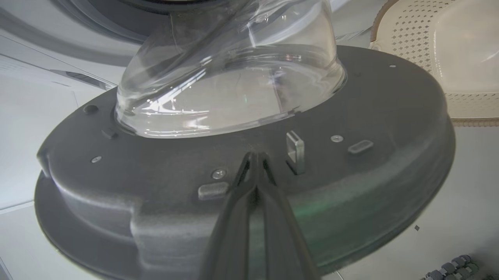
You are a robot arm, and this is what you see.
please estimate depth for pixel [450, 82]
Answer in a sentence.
The camera is 335 millimeters from pixel [450, 82].
